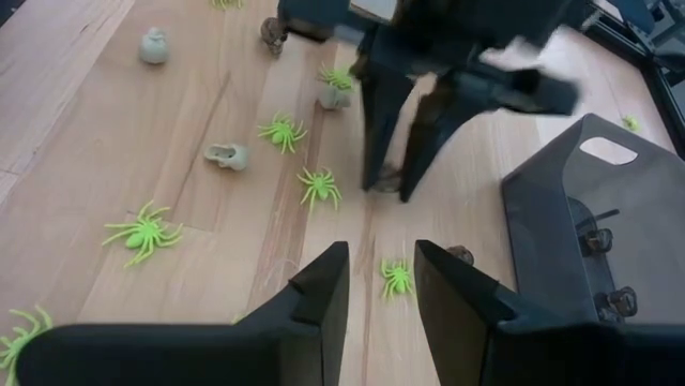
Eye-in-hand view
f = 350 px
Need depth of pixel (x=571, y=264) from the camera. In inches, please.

8.7 inches

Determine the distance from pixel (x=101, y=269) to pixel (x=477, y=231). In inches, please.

9.7 inches

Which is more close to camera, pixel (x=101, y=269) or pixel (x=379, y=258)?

Pixel (x=101, y=269)

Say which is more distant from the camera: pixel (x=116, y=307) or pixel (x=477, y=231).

Pixel (x=477, y=231)

